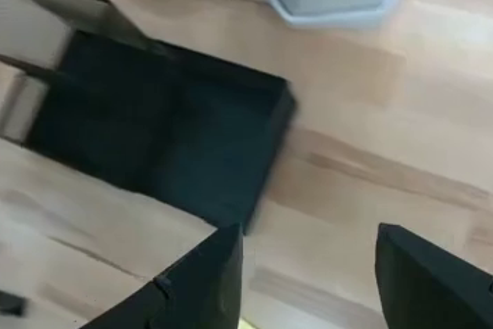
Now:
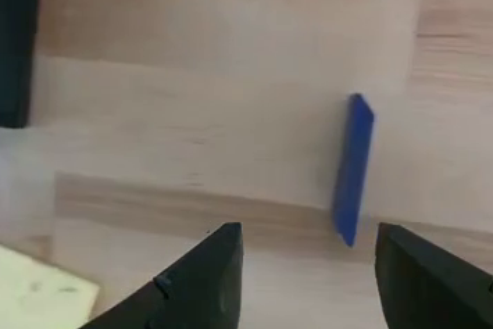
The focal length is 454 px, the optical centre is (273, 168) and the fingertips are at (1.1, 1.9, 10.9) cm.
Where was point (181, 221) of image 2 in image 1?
[321, 308]
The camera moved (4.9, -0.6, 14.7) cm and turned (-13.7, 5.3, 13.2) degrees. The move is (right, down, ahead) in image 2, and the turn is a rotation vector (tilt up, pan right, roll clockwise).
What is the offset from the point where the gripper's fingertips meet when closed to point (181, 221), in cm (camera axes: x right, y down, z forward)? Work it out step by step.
Match in image 1: (321, 308)
Lens distortion: small
Without the rotation = (321, 308) rotated by (13.7, -5.3, -13.2) degrees = (295, 186)
Shift in x = 295 - 181 = 114 px
Pixels from centre = 295 - 273 = 22 px
Depth = (focal length * move right - pixels from centre * move ahead) / shift = (454 * 4.9 - 22 * 14.7) / 114 = (2224.6 - 323.4) / 114 = 1901.2 / 114 = 16.7 cm
Right of the camera = (x - centre x) * depth / focal length = (181 - 273) * 16.7 / 454 = -3.4 cm
Down from the camera = (y - centre y) * depth / focal length = (221 - 168) * 16.7 / 454 = 1.9 cm
Offset = (right, down, depth) - fingertips = (-3.4, 1.9, 16.7) - (1.1, 1.9, 10.9) = (-4.5, 0.0, 5.8) cm
Between the fingers? no
